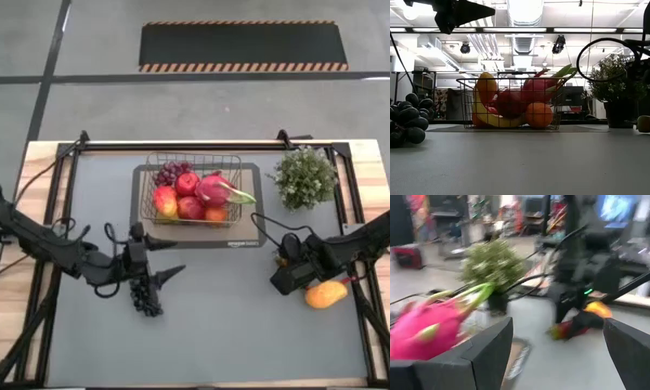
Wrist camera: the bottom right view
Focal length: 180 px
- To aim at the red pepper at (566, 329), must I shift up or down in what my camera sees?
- Down.
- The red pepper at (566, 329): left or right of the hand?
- Right.
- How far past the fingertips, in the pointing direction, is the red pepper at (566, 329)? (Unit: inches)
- 12 inches.
